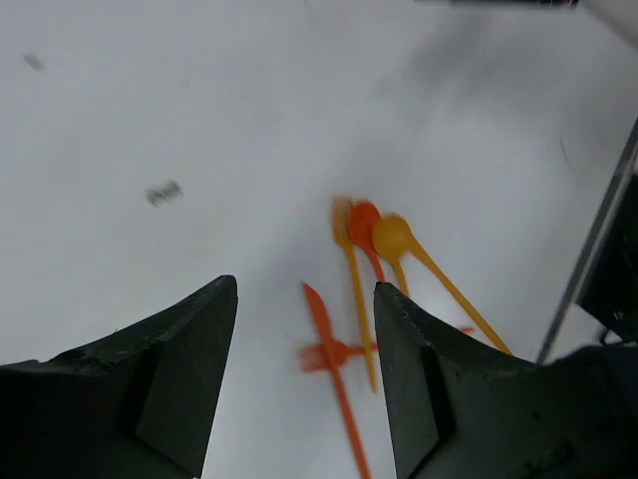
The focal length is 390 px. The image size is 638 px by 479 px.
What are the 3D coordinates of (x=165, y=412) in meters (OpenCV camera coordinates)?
(-0.033, 0.036, 0.083)

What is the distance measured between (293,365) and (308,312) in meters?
0.048

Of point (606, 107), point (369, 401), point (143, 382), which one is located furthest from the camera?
point (606, 107)

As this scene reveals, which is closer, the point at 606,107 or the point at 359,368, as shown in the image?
the point at 359,368

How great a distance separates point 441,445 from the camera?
67 mm

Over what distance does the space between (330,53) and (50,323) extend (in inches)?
14.87

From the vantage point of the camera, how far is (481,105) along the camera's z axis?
1.517ft

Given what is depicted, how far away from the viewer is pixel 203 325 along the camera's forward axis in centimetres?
10.8

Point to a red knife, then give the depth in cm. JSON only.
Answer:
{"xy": [327, 341], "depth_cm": 34.9}

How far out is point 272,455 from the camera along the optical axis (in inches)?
12.53

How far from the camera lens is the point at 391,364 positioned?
110 mm

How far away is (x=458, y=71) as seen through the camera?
18.44 inches

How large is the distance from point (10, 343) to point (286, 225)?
0.239m

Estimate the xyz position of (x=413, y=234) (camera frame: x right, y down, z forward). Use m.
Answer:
(0.095, -0.009, 0.397)

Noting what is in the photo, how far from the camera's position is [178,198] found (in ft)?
1.166

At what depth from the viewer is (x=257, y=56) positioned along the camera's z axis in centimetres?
41.2

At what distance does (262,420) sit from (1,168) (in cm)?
30.7

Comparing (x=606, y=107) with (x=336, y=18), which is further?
(x=606, y=107)
